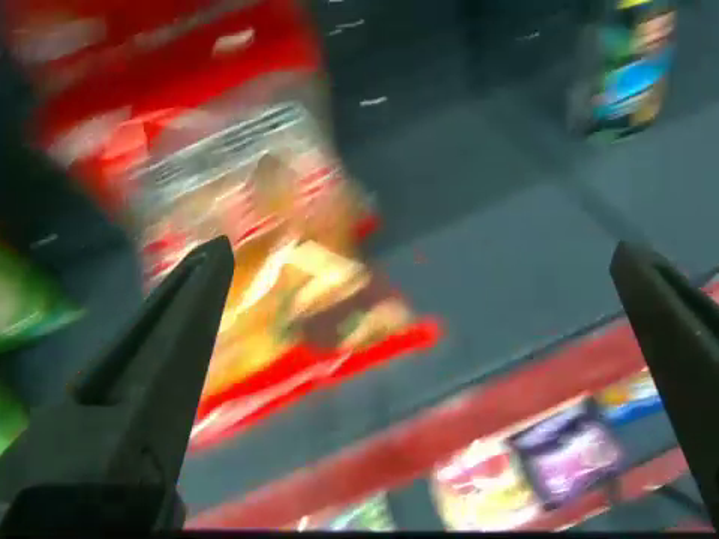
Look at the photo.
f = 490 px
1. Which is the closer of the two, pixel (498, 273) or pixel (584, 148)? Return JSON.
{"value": "pixel (498, 273)"}
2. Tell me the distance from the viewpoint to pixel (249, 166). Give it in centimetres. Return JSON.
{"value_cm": 33.8}
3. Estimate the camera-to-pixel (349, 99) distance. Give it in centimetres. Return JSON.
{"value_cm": 48.7}
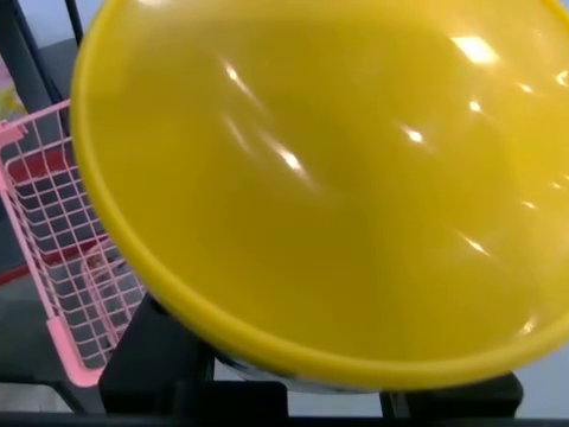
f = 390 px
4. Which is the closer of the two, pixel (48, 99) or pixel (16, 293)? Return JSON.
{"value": "pixel (48, 99)"}
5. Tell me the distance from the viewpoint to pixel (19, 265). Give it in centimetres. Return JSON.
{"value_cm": 91.7}
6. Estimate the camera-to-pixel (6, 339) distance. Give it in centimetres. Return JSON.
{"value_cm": 97.8}
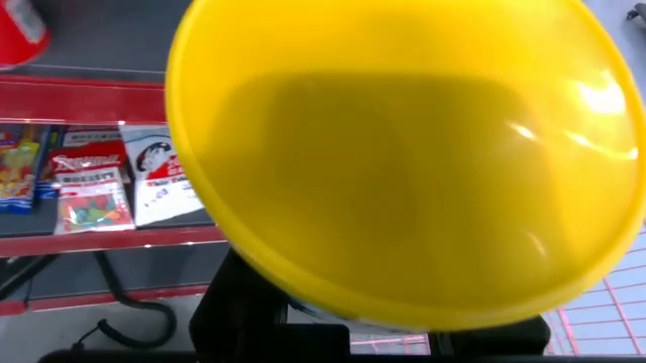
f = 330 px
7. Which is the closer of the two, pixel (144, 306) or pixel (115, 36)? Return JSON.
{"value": "pixel (115, 36)"}
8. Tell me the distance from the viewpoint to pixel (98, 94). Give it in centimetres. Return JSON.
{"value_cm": 28.4}
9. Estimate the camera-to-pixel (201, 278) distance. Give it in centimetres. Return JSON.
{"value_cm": 100.4}
